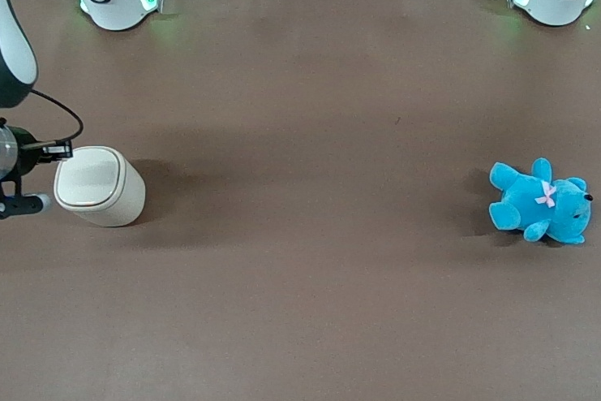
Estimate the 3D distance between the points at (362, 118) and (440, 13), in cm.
34.5
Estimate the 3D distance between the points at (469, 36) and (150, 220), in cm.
84.0
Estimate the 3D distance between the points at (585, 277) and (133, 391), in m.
0.90
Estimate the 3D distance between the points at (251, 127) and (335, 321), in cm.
46.2
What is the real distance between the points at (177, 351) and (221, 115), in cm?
51.3
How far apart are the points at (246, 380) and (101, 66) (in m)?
0.80
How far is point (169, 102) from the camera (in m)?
1.22
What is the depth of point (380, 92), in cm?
122.0
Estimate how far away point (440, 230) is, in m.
1.10
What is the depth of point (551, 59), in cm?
124.3
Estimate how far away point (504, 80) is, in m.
1.23
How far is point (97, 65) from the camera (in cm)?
126.4
